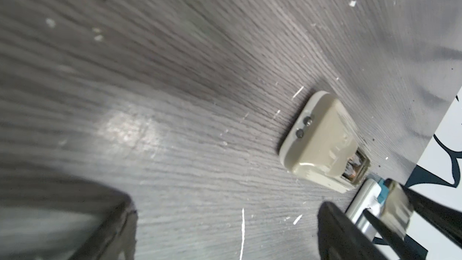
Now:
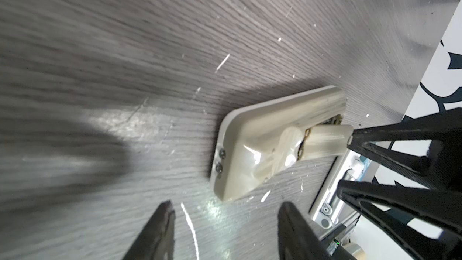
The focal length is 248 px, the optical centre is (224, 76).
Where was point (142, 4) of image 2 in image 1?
[264, 43]
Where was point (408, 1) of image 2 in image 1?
[434, 56]
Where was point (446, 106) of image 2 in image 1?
[459, 161]
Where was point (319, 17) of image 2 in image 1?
[367, 64]
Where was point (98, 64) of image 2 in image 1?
[229, 83]
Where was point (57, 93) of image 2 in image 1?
[203, 101]
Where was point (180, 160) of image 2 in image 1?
[253, 169]
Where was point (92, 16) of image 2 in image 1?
[236, 48]
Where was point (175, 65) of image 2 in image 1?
[270, 90]
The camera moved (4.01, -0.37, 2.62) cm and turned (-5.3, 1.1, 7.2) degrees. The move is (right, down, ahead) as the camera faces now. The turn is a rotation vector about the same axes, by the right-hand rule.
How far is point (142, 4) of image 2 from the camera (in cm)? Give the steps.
Match in image 1: (264, 43)
Lens distortion: small, but non-square pixels can throw off triangulation
Depth by eye ≈ 8.2 cm
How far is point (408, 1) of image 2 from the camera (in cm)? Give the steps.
Match in image 1: (434, 56)
Lens distortion: small, but non-square pixels can throw off triangulation
Depth by eye ≈ 29.4 cm
